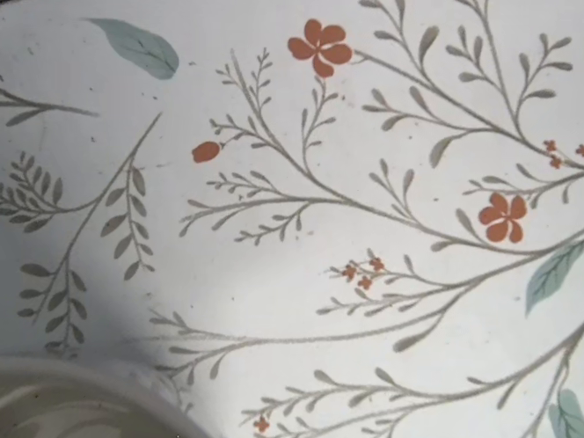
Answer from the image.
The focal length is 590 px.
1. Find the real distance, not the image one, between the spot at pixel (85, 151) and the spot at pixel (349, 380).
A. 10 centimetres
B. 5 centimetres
A
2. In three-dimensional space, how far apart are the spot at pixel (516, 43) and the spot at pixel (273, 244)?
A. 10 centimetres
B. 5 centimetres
A
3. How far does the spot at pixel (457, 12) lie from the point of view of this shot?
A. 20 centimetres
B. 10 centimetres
A
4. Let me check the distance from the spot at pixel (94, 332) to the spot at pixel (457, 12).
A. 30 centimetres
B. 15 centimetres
B
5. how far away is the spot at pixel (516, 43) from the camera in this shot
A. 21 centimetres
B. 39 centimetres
A
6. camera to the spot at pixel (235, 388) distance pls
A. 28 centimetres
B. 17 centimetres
B
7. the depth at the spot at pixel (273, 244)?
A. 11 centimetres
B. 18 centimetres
B
